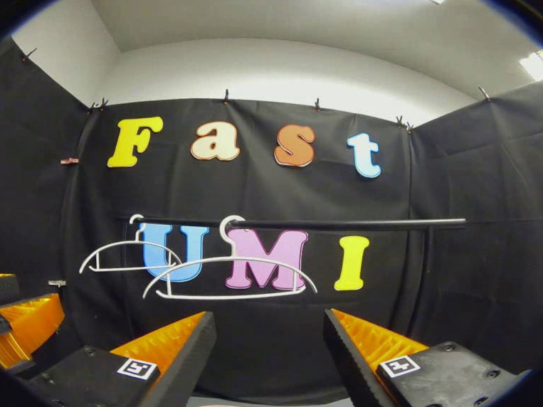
Tell me how far into the scene the spot at pixel (114, 82) sits, measured from the camera. In millimeters, please. Leave out the unit.
1135
Depth estimate for the spot at pixel (455, 207), please. In millimeters, please. Leave out the unit.
832
Determine whether the spot at pixel (198, 55) is positioned at a distance of less than 2300 millimeters from the camera.
yes
Which object, the spot at pixel (297, 240) or the spot at pixel (300, 117), has more distance to the camera?
spot at pixel (300, 117)
camera to the spot at pixel (88, 215) distance pls
In millimeters, please. Leave out the unit.
829
